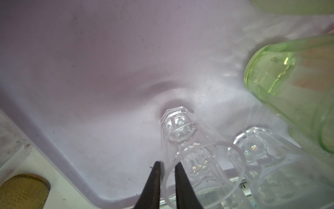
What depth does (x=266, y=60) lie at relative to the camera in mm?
104

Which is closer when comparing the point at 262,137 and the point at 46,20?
the point at 46,20

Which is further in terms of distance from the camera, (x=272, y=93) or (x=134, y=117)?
(x=134, y=117)

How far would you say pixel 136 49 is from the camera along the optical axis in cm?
10.8

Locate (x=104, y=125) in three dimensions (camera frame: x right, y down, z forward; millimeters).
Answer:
(-75, 25, 138)

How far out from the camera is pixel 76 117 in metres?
0.130

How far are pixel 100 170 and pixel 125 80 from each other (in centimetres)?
13.2

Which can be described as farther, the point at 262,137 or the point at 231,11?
the point at 262,137

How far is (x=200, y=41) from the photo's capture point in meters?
0.111

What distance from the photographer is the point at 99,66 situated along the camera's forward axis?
0.111 m

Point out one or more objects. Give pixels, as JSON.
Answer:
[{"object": "clear faceted glass", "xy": [178, 124]}]

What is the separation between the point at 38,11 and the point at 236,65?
180 mm

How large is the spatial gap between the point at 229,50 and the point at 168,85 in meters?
0.069

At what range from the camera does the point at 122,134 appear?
14.6 centimetres

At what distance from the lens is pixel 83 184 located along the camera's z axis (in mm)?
169

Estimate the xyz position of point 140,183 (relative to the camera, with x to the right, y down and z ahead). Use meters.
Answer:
(-0.044, 0.121, 0.188)

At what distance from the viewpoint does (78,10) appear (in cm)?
9.3

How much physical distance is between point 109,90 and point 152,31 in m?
0.069
